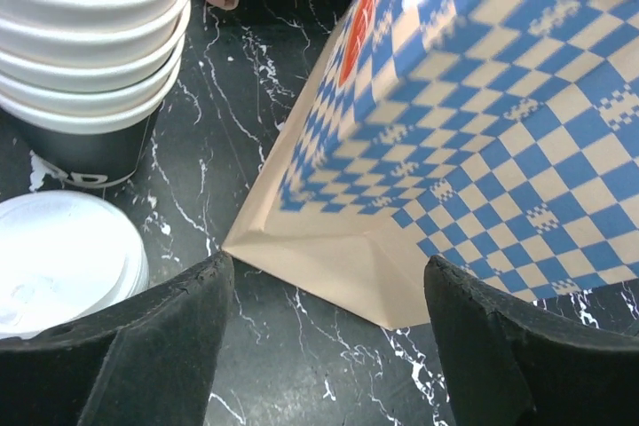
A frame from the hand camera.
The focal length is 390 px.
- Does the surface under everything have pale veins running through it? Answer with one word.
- Yes
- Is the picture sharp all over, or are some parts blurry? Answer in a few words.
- Slightly soft, with some blurry parts
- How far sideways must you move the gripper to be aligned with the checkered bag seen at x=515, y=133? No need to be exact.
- Laterally, the checkered bag seen at x=515, y=133 lies away from the gripper tips by 77 mm to the right.
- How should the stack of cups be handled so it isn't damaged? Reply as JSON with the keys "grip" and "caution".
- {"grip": "hold gently around the sides", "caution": "avoid squeezing hard or tipping the stack"}
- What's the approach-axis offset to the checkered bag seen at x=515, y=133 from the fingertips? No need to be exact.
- Measured along the approach axis, the fingertips are short of the checkered bag seen at x=515, y=133 by 46 mm.
